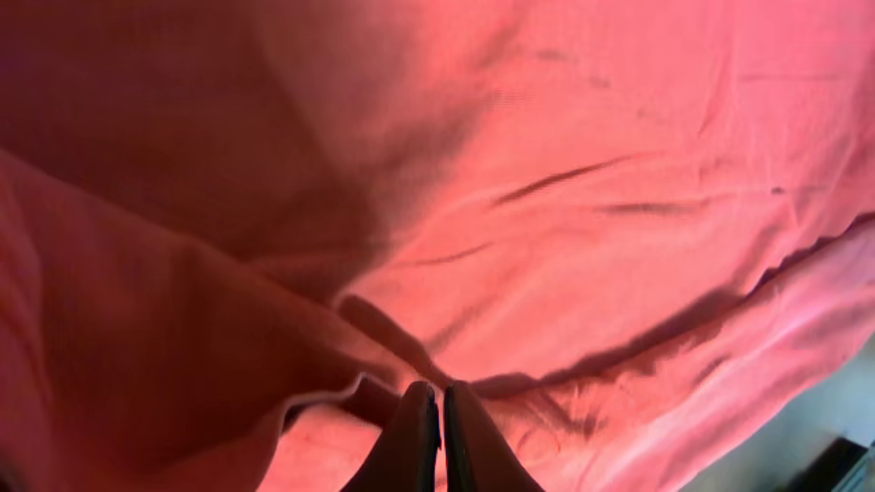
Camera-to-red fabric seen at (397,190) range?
13 cm
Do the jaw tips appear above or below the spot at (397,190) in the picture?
below
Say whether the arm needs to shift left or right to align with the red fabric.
left
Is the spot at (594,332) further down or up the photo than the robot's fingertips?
up
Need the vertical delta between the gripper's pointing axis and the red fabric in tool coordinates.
up: 3 cm
